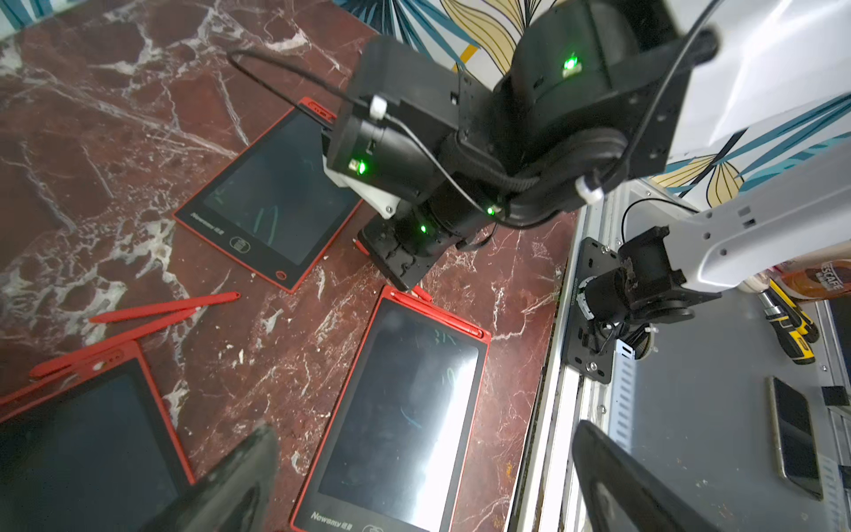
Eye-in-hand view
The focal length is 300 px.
What's the distance to the red stylus located at <223, 298> from the camera position? In mm, please. Just the number.
Answer: 297
What's the forward offset of the dark writing tablet located at <388, 464> from the fingertips along the tool axis? In mm, please. Just the number.
Answer: 114
The red stylus located at <223, 298> is on the left or the right of the end effector?
Answer: left
Left of the end effector or right of it, where's the dark writing tablet located at <388, 464>?
Answer: left
